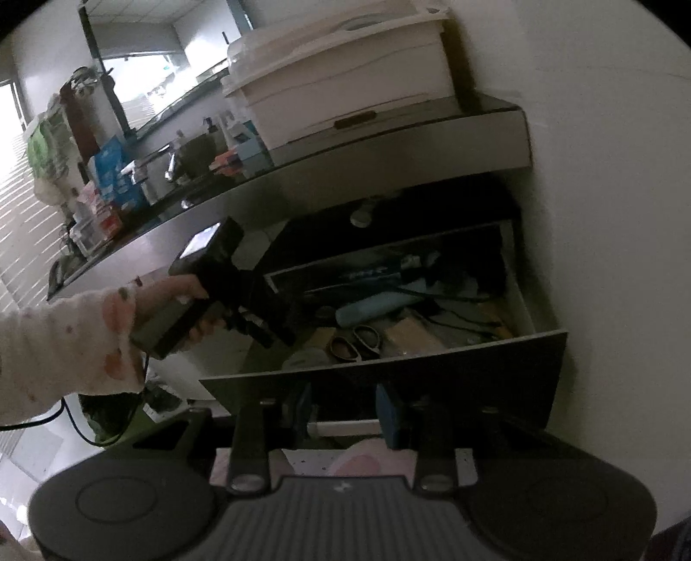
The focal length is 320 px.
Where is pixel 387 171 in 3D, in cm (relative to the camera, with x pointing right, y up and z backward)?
(4.8, 16.8, -36.8)

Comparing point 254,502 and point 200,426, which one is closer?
point 254,502

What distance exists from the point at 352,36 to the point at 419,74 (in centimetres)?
13.2

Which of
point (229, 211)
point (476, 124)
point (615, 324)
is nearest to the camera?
point (615, 324)

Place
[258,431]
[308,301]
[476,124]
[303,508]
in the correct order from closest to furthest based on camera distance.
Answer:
[303,508] → [258,431] → [476,124] → [308,301]

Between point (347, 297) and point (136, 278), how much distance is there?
425mm

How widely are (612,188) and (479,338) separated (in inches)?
13.54

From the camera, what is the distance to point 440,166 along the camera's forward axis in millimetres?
352

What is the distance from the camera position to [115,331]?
0.950 feet

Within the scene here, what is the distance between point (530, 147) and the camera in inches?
12.15

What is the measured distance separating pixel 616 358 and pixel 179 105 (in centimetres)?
95.0

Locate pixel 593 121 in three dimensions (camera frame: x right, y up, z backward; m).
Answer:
(0.172, 0.131, -0.146)

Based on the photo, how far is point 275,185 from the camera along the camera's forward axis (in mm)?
397

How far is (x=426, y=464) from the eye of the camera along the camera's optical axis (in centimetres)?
6.3

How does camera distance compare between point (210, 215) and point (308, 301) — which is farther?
point (308, 301)

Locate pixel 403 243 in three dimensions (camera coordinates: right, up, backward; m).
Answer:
(0.095, 0.112, -0.541)

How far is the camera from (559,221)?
0.283 metres

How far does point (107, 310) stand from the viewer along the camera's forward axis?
28.4 centimetres

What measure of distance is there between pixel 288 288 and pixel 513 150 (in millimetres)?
452

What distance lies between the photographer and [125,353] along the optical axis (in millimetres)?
300

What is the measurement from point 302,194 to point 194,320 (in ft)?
0.694

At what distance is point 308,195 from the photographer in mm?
403

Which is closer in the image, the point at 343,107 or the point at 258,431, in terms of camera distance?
the point at 258,431
